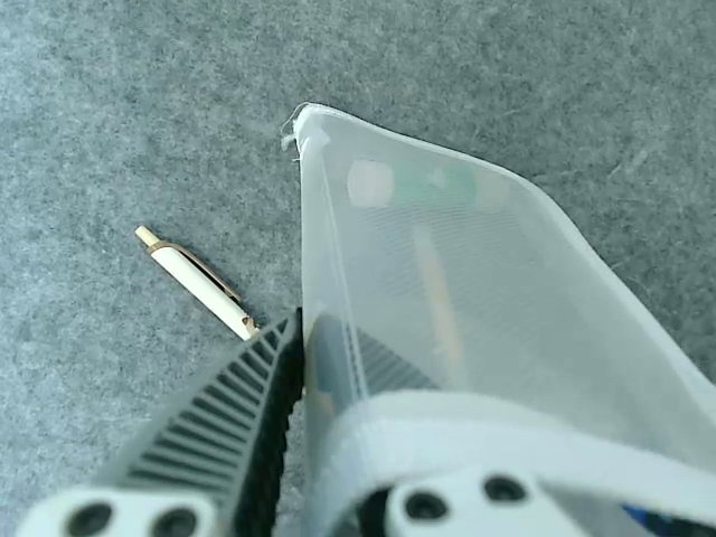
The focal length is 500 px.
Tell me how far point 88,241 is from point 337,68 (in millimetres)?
147

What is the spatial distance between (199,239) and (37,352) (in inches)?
3.69

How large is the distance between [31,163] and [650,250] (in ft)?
1.02

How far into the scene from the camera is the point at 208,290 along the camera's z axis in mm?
241

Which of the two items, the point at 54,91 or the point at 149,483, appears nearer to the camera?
the point at 149,483

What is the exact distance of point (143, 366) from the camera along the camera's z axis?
0.811 ft

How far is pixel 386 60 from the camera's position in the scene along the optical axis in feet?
0.83

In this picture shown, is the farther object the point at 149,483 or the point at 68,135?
the point at 68,135

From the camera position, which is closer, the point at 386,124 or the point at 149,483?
the point at 149,483

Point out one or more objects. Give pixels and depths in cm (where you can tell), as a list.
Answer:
- gold clip (214, 276): 24.6 cm
- thin pencil-like stick (436, 295)
- translucent mesh pouch (481, 303)

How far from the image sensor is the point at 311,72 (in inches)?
9.87

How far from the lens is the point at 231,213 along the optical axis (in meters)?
0.25

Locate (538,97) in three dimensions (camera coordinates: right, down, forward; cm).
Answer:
(9.3, -9.0, 26.0)

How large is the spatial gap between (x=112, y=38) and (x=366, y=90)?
4.87 inches

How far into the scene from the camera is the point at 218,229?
248 millimetres

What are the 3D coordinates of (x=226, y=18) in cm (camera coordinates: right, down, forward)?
(-6.4, -12.4, 24.6)

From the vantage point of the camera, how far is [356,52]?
252mm

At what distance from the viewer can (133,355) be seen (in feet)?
0.81
